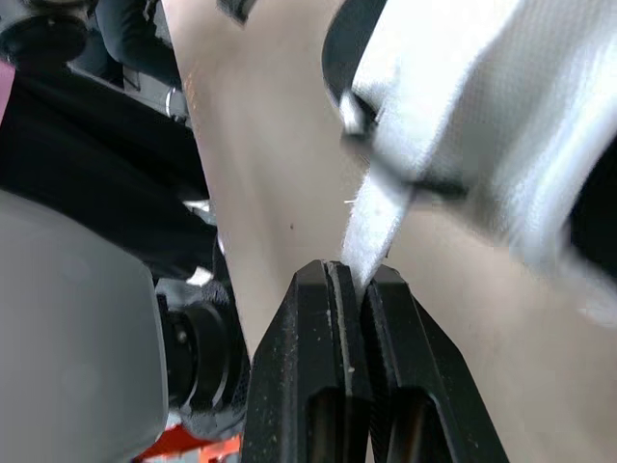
Camera-to-point (x=218, y=44) range?

0.251 m.

Depth of point (x=420, y=107) from the viewer?

0.067 m.

How far is point (x=573, y=399) located from point (x=420, y=107)?

0.082 m.

Would you say point (x=402, y=185) is behind point (x=191, y=27), depth-wise, from the camera's view? Answer yes or no.

No.

Work out how far point (x=402, y=185) is from point (x=297, y=77).

0.142 m.

I want to know how far point (x=376, y=191) is from point (x=218, y=44).

0.227 m.

